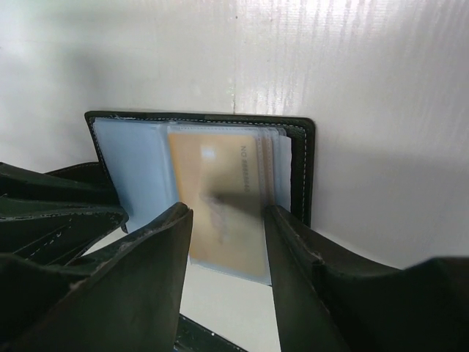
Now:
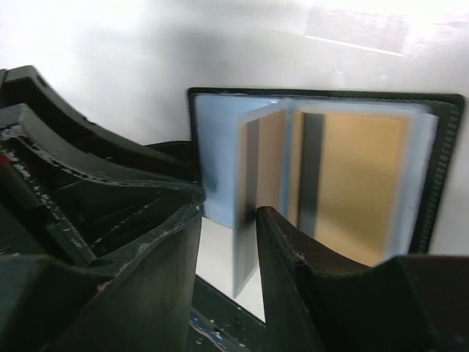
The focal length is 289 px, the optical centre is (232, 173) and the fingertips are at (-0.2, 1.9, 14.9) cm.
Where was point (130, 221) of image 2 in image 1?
[42, 251]
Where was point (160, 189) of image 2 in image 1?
[70, 216]
